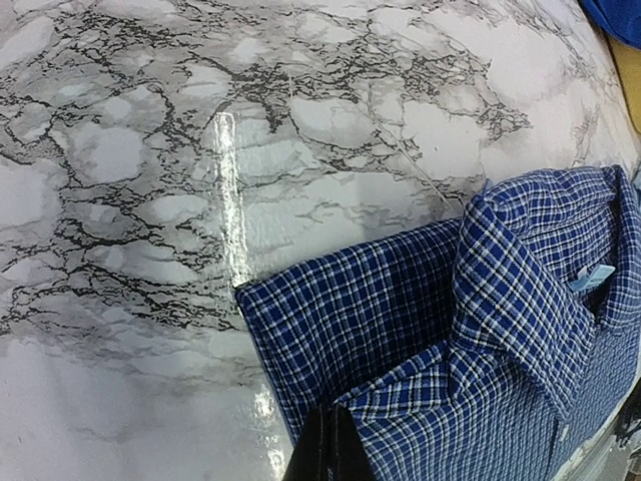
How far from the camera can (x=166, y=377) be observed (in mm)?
111

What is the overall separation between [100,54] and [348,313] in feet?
0.479

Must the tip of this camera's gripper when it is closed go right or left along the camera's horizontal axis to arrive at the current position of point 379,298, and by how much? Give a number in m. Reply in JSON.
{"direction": "right", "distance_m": 0.021}

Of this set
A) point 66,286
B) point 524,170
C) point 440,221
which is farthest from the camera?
point 524,170

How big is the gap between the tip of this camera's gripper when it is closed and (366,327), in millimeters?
51

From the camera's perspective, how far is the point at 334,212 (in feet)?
0.458

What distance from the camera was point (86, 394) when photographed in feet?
0.319

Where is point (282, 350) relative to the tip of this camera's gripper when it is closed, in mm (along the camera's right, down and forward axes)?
(-17, -15, 28)

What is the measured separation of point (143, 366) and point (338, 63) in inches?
5.96

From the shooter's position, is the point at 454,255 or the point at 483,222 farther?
the point at 454,255

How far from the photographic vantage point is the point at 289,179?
0.431 feet

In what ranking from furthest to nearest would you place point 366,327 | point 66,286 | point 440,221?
point 440,221 → point 366,327 → point 66,286

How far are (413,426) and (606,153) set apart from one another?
0.366 meters

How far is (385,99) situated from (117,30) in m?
0.125

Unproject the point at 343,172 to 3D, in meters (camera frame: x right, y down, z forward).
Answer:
(0.007, -0.032, 0.141)

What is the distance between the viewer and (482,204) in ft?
0.366

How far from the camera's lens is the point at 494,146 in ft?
0.605

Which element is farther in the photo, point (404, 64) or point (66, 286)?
point (404, 64)

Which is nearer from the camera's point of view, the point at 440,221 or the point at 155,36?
the point at 155,36

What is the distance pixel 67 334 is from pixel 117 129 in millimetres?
77

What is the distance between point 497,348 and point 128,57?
187 mm

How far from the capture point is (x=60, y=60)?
3.56 inches

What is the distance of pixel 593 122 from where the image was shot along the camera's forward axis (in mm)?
267

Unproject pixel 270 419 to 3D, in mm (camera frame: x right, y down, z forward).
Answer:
(-23, 72, 128)

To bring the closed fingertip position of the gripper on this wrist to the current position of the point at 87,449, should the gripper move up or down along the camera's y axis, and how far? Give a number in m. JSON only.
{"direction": "down", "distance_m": 0.028}

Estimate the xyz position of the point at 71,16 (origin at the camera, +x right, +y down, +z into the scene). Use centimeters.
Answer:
(-10.7, -9.6, 9.0)

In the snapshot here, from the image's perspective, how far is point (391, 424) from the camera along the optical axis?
0.115 meters
